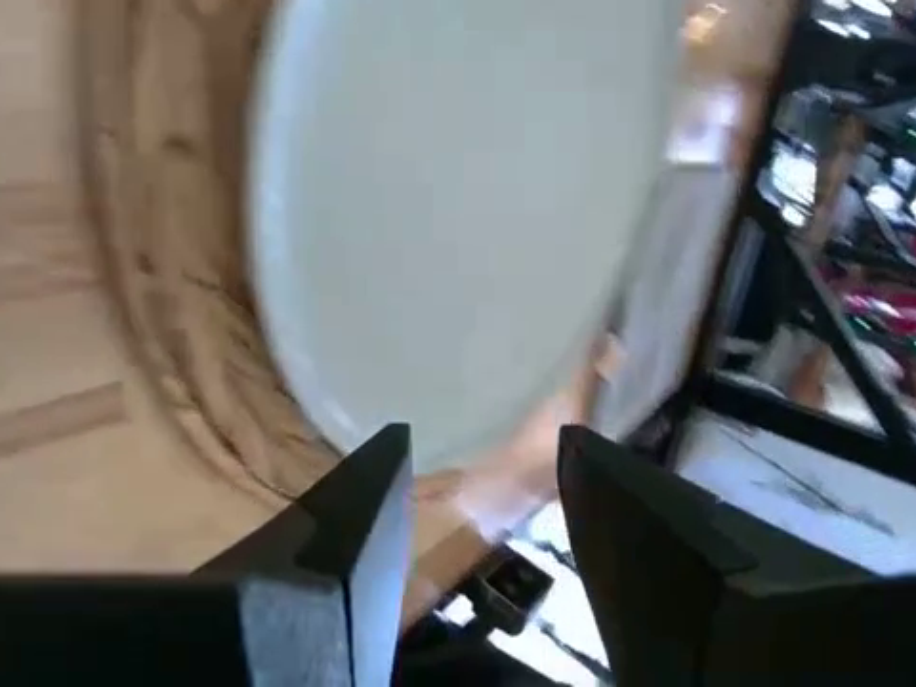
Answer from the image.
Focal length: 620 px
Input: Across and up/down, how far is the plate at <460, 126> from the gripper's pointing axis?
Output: left by 2 millimeters / up by 55 millimeters
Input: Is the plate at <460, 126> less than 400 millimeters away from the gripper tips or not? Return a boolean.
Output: true
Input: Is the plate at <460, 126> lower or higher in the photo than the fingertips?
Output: higher
